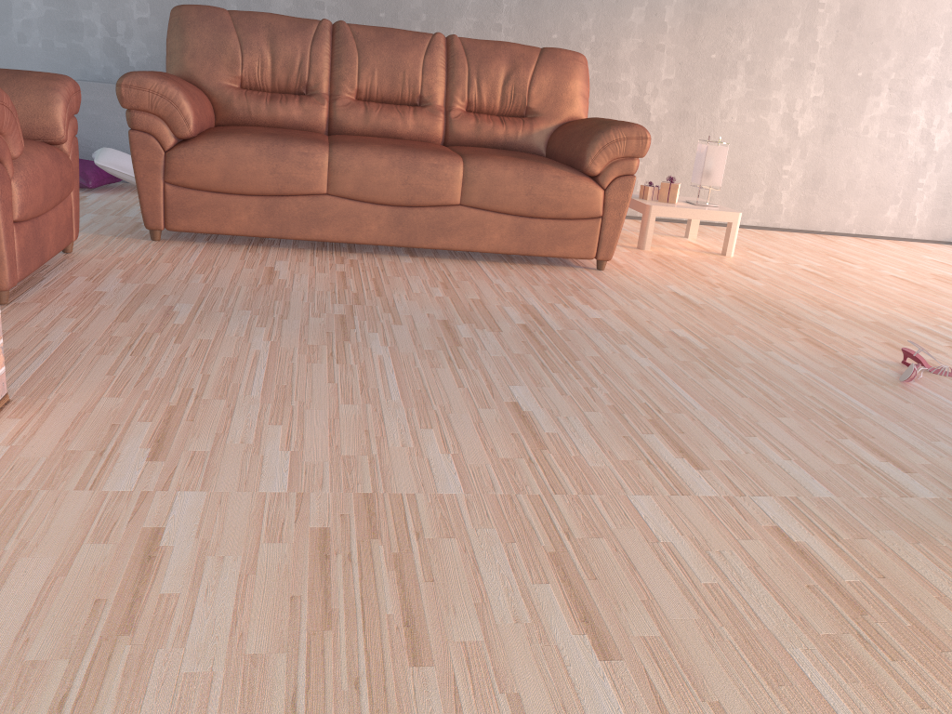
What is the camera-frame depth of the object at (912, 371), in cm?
260.4
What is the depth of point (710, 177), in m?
4.483
